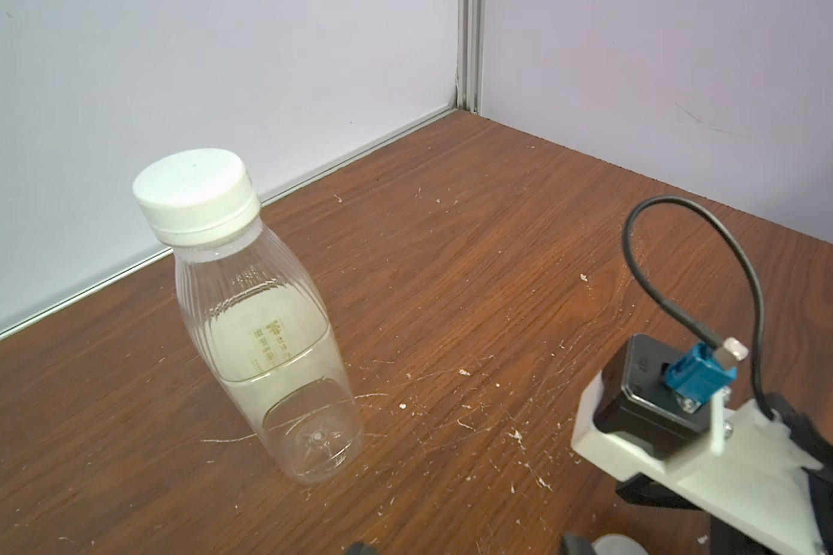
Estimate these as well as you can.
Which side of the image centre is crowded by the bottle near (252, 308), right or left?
Left
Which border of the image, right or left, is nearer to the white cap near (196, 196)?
Left
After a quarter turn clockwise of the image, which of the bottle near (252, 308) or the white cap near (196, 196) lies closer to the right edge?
The white cap
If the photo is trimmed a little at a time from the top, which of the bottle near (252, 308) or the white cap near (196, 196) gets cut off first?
The white cap
